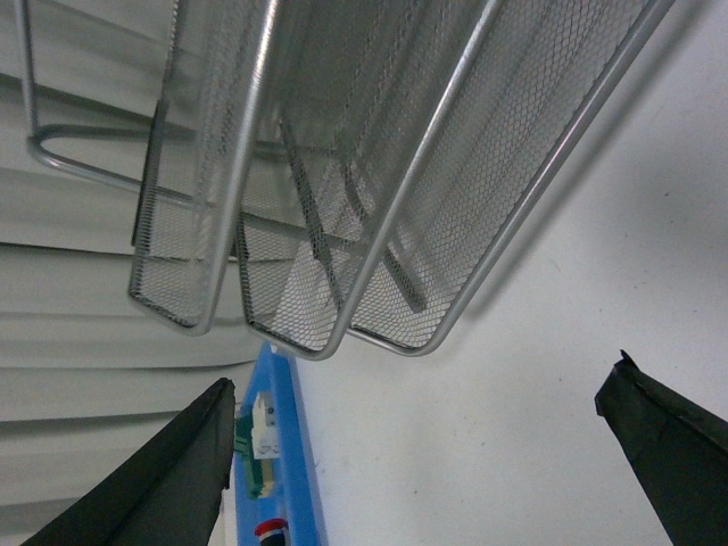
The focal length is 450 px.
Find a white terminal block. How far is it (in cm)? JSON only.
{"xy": [266, 448], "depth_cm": 57.0}
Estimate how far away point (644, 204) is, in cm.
18.7
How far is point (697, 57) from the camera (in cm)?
17.4
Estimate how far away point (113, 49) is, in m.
0.399
